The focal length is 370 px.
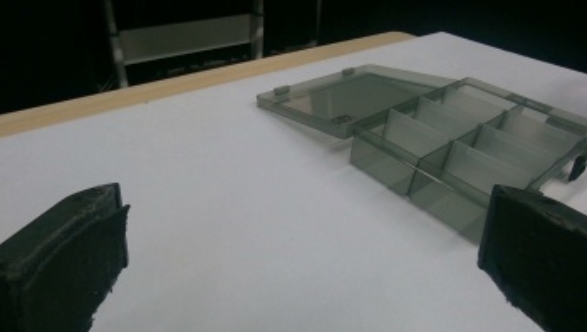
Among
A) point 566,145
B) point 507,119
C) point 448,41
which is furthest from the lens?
point 448,41

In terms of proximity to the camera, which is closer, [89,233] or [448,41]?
[89,233]

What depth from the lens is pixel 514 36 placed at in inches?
32.00

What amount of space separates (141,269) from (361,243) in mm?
149

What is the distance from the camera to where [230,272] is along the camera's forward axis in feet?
0.751

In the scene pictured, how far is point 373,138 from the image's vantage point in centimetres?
30.1

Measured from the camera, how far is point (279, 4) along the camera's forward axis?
2.055 m

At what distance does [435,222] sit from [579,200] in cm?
14.2

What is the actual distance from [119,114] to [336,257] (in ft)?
0.898

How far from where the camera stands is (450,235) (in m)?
0.274

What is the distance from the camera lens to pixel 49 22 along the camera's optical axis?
1149 mm

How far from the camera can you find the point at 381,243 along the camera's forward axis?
0.858 feet

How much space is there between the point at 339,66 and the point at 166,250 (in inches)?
15.37

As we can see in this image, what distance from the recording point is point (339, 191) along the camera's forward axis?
304mm

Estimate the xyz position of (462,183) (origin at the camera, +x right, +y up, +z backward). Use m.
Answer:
(0.115, -0.012, -0.256)

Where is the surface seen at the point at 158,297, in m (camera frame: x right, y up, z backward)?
(-0.080, -0.078, -0.209)

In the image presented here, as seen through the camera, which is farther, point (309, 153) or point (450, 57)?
point (450, 57)

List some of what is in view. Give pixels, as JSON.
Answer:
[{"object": "box", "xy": [468, 143]}]
